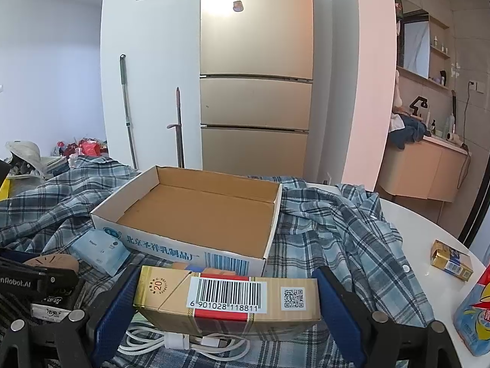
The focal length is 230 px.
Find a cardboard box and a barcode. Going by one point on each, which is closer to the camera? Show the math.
Cardboard box: at (187, 302), depth ≈ 9.6 cm
Barcode: at (217, 261), depth ≈ 24.8 cm
Depths: 9.6 < 24.8
Closer: cardboard box
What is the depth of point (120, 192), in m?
0.343
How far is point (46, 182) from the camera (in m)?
0.363
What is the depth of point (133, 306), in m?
0.094
